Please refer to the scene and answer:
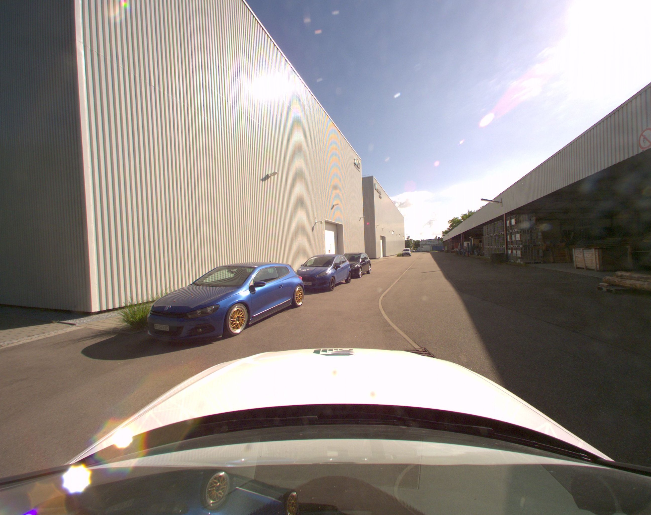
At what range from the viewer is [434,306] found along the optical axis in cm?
641

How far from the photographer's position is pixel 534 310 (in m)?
5.18

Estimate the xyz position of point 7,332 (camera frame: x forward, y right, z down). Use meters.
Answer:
(5.54, -7.33, 1.71)

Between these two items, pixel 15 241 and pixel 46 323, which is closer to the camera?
pixel 46 323

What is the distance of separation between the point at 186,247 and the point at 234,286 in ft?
17.6

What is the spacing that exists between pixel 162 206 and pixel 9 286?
5904mm

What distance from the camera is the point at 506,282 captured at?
9387mm

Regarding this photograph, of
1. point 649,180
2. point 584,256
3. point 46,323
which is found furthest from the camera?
point 649,180

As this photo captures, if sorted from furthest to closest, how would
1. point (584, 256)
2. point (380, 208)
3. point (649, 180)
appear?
1. point (380, 208)
2. point (649, 180)
3. point (584, 256)

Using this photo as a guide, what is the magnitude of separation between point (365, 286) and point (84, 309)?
9409mm

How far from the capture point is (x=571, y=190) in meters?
18.6

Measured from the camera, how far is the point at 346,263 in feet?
39.5

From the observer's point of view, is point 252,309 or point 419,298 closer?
point 252,309

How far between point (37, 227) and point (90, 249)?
2849 mm

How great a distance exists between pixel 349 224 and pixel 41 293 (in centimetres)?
2441

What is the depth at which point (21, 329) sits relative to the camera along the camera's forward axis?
5735mm

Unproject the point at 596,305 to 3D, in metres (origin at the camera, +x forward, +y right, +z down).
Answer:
(5.29, 5.78, 1.05)

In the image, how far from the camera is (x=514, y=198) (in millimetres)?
17460

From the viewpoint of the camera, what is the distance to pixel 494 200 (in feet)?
66.4

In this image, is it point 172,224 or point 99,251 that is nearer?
point 99,251

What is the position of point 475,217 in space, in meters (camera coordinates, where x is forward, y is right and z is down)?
(31.70, 18.92, -4.90)

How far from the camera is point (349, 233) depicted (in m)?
28.6

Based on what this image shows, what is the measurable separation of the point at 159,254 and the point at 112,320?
2.58 meters
